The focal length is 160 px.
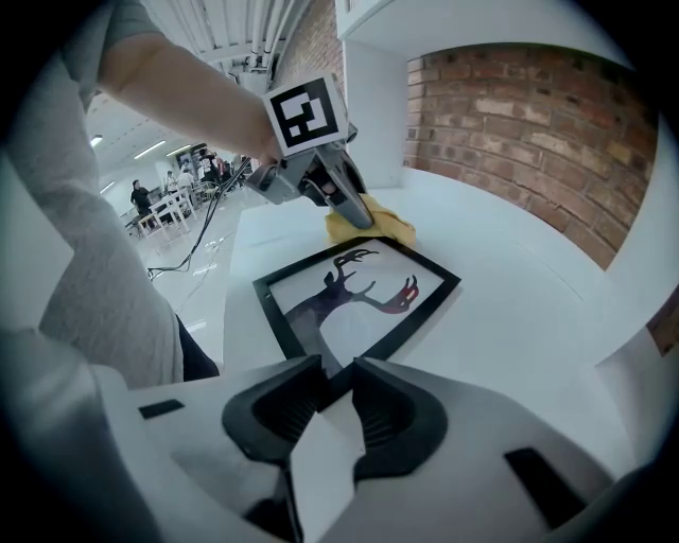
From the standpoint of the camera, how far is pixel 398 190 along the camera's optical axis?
52.2 cm

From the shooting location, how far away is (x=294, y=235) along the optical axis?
10.82 inches

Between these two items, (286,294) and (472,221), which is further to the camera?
(472,221)

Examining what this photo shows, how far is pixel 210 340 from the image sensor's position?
88.4 cm

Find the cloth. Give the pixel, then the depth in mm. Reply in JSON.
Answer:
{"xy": [377, 228], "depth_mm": 227}

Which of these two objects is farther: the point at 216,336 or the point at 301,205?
the point at 216,336

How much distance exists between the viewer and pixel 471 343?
0.391 ft

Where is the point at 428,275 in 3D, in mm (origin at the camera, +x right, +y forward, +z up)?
(110, 184, 1)

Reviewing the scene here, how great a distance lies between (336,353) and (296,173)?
0.579 feet

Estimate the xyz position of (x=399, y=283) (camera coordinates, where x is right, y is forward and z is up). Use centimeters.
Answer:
(6.8, 17.6, -0.9)

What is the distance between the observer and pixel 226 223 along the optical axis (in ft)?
7.581

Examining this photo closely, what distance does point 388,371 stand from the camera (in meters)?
0.079

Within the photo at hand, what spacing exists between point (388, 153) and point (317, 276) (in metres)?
0.574

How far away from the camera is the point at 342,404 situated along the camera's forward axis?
9.4 centimetres

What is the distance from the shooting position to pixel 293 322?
14.4cm

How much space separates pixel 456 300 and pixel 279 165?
9.50 inches

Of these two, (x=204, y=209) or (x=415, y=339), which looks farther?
(x=204, y=209)

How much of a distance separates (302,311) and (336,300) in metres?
0.036
